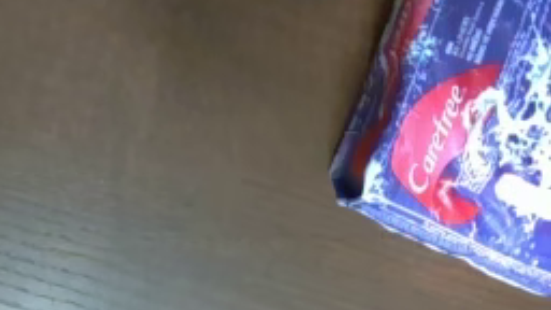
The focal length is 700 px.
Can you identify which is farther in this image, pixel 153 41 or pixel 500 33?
pixel 153 41

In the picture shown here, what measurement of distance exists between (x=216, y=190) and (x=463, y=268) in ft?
0.396

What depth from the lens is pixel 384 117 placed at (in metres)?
0.269

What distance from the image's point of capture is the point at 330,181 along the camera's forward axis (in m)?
0.314

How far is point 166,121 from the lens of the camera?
0.302 meters

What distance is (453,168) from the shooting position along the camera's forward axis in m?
0.261

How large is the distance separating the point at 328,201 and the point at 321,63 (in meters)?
0.061

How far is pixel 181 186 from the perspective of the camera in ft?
0.997

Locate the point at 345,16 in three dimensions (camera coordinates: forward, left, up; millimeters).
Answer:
(314, -30, 60)

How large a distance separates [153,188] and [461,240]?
13.0 centimetres

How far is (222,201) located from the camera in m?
0.307

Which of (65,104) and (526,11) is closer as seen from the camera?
(526,11)

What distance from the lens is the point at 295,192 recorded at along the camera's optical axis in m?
0.312

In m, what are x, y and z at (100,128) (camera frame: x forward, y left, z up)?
(0.298, 0.075, 0.011)

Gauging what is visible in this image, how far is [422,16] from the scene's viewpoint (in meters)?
0.264

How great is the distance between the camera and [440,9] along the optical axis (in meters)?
0.262

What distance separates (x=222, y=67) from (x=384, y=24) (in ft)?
0.243

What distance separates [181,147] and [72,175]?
0.048 m

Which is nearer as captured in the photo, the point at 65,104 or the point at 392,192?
the point at 392,192

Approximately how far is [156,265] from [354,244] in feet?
0.293

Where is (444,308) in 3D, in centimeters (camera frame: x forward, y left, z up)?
(32.4, -7.8, -7.2)
